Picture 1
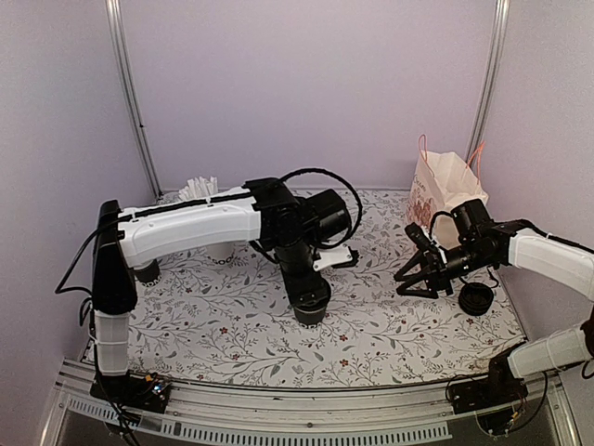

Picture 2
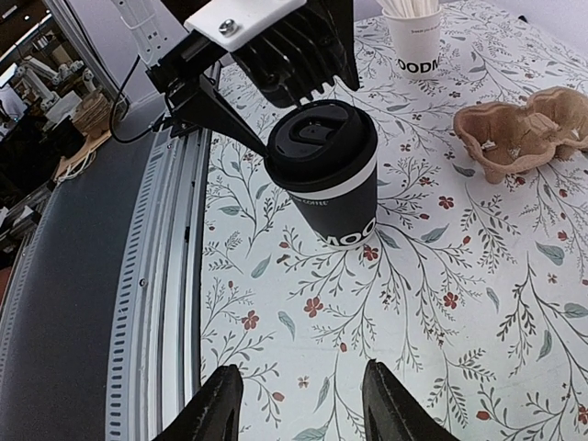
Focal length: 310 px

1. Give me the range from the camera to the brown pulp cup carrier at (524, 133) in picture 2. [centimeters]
27.3 cm
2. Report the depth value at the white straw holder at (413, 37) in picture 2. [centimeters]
36.2 cm
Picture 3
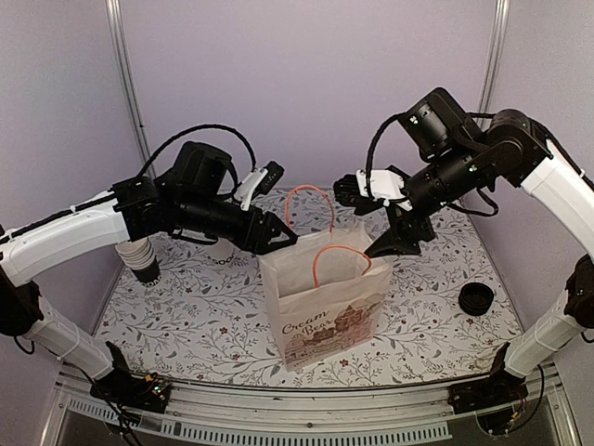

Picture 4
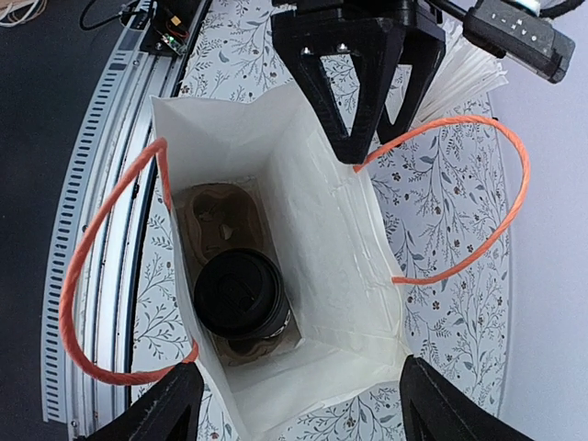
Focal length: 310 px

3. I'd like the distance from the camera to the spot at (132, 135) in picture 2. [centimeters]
63.4 cm
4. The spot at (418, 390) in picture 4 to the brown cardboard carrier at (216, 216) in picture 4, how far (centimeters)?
35.7 cm
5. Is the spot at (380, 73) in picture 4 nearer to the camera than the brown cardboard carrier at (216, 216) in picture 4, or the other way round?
the spot at (380, 73) in picture 4
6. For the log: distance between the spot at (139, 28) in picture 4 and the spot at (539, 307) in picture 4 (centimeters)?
94.6 cm
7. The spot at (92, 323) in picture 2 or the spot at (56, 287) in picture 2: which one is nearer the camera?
the spot at (92, 323) in picture 2
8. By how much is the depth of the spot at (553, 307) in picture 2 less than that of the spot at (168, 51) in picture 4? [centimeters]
23.5 cm
